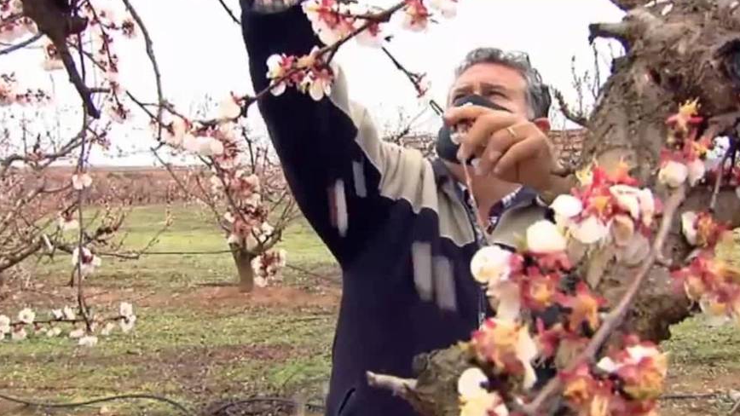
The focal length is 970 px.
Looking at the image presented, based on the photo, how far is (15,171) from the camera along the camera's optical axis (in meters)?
6.24

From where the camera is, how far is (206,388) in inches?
234

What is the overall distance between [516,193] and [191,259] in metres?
10.0

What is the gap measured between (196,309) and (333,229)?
24.2ft

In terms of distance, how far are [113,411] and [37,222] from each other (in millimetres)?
1837

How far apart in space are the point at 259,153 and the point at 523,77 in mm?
4849

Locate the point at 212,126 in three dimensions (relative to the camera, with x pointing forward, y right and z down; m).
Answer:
(1.41, -0.23, -0.12)

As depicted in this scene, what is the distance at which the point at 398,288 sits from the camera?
4.65 ft

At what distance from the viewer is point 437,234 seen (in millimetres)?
1450

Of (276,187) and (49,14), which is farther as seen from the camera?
(276,187)

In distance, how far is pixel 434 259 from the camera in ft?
4.72

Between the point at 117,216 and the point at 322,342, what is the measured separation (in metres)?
1.73

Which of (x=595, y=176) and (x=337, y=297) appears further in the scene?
(x=337, y=297)

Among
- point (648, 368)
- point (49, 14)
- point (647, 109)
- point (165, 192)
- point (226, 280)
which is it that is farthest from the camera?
point (165, 192)

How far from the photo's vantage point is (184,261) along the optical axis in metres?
11.0

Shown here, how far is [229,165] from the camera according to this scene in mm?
2662

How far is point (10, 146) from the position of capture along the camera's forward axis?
307 inches

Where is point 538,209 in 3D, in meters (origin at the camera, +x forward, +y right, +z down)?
(1.26, 0.22, 0.00)

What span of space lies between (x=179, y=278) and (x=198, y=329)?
237cm

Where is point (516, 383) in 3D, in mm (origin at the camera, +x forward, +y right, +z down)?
(527, 79, 95)

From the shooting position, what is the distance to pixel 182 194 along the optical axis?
13419 mm

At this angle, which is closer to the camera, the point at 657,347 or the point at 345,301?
the point at 657,347

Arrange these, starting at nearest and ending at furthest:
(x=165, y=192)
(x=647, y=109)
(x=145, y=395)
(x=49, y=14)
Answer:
(x=647, y=109) → (x=49, y=14) → (x=145, y=395) → (x=165, y=192)
